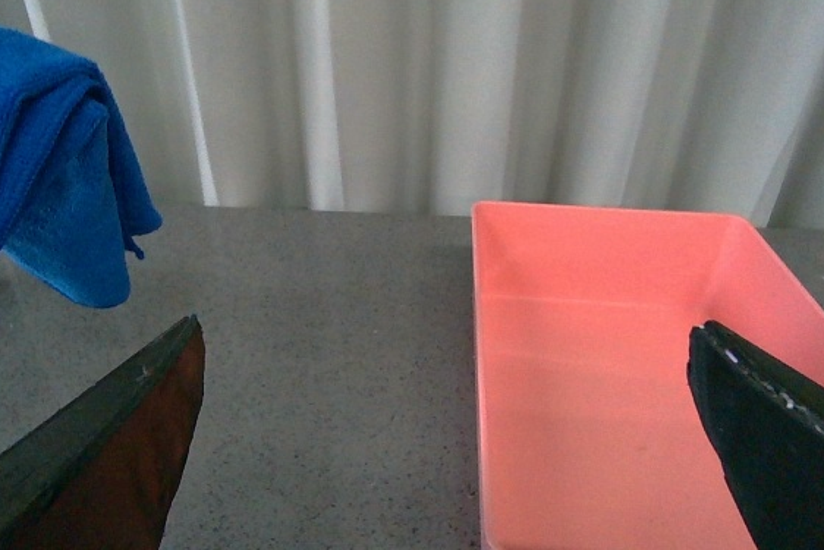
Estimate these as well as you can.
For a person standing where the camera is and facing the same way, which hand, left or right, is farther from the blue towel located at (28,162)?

right

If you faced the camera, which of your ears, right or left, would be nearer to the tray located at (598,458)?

left

